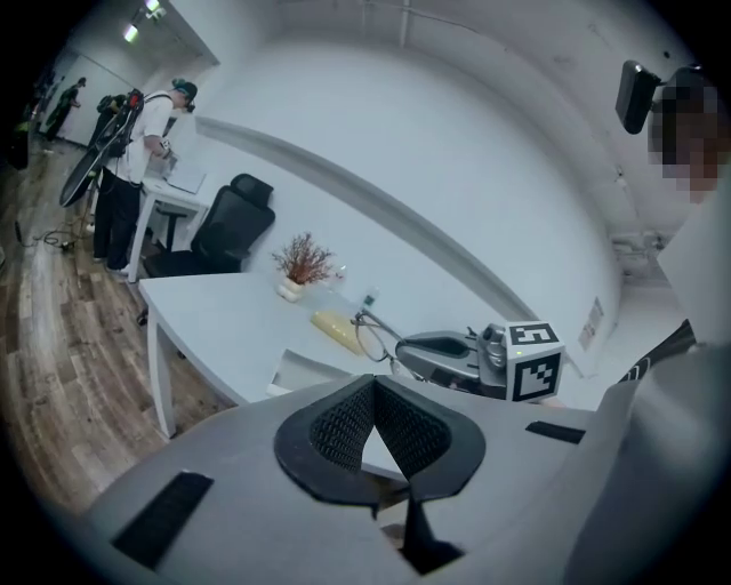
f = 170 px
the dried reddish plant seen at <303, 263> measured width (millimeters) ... 202
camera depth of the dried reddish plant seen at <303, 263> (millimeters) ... 608
